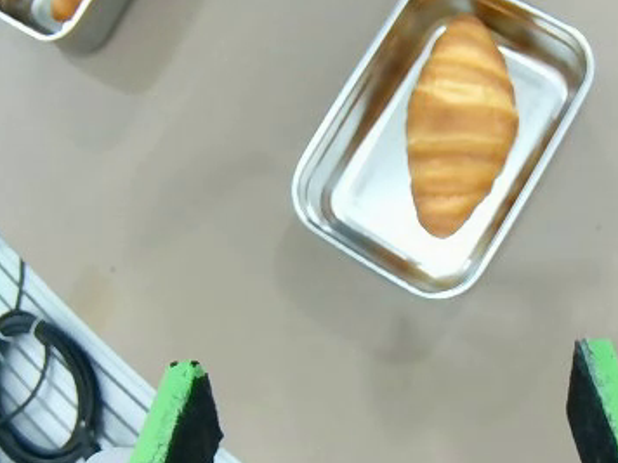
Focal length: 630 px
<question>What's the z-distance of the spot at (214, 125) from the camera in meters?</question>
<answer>The camera is 0.466 m from the spot at (214, 125).</answer>
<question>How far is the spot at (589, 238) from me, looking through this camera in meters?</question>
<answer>Somewhere near 0.380 m.</answer>
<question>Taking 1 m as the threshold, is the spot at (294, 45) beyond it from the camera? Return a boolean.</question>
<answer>false</answer>
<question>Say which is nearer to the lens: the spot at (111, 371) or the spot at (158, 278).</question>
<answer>The spot at (158, 278) is in front.</answer>
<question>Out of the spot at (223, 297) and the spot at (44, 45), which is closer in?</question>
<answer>That would be the spot at (223, 297).</answer>
